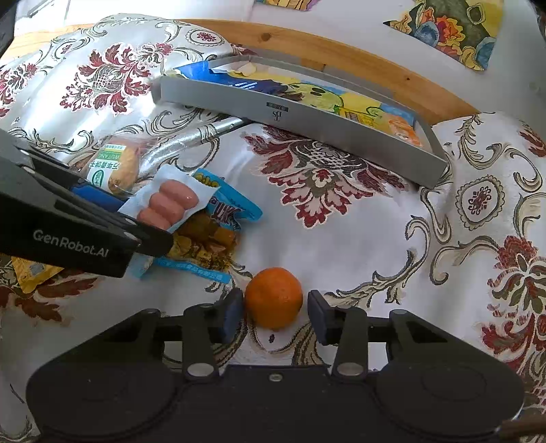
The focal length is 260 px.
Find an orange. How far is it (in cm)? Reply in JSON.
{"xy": [273, 295], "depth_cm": 14.3}
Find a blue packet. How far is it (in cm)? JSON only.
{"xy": [205, 242], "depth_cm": 19.0}
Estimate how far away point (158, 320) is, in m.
0.08
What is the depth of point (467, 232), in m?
0.19
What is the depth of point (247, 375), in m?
0.05
